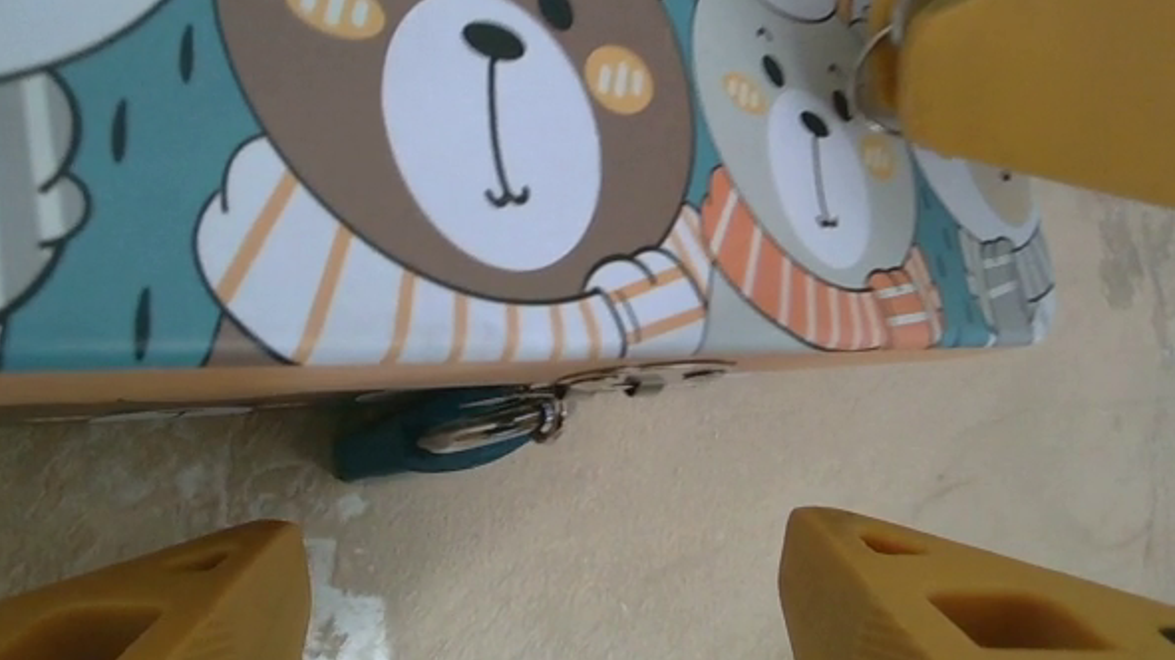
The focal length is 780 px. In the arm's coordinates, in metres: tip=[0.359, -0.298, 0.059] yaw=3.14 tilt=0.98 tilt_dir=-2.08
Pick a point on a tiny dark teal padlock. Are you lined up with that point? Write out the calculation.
Tiny dark teal padlock: pixel (424, 436)
Spot straight below the gripper: (388, 557)
Error right in the image ≈ -0.007 m (measured in the arm's xy plane; from this camera angle, the point appears right of the landing spot)
Error up in the image ≈ 0.016 m
Image right, in the arm's axes = (cos(yaw), sin(yaw)) = (cos(3.14), sin(3.14)) = (-1.000, 0.002)
Image up, in the arm's axes = (-sin(yaw), cos(yaw)) = (-0.002, -1.000)
Move = error right * image right + error up * image up = -0.007 * (-1.000, 0.002) + 0.016 * (-0.002, -1.000) = (0.007, -0.016) m
Target = tip + move = (0.359, -0.298) + (0.007, -0.016) = (0.366, -0.314) m
Distance to move = sqrt(0.007^2 + (-0.016)^2) = 0.017 m
Lined up (within 0.02 m)? 0.017 < 0.02, so yes
